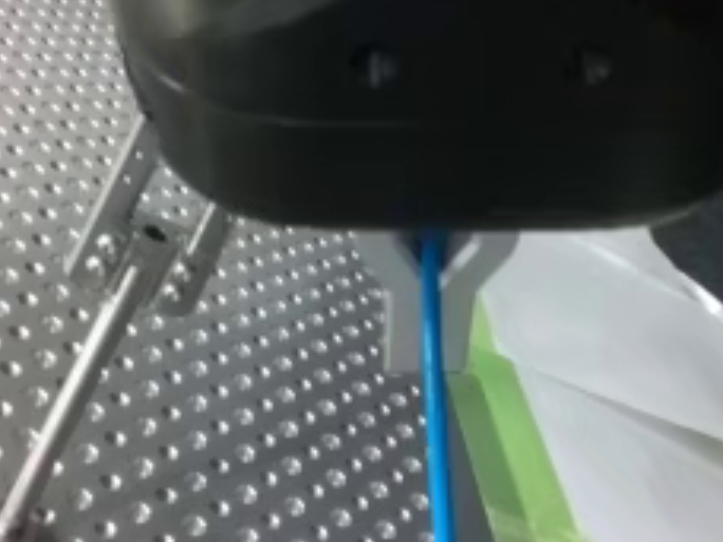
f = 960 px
Along the viewing direction, how far away is point column 93, row 296? A rough figure will do. -> 394 mm
Where along the depth axis is point column 106, row 33, counting from the camera? A rough figure will do. -> 585 mm
Check whether the distance from the camera to point column 223, row 343 exceeds 600 mm. -> no
How far is point column 337, row 448 from me, looking through this camera? A rough figure will do. -> 398 mm
From the camera, how far is point column 378, row 524? A rough figure will do. -> 376 mm
Quick one: depth of point column 559, row 385? A rough figure will do. -> 535 mm
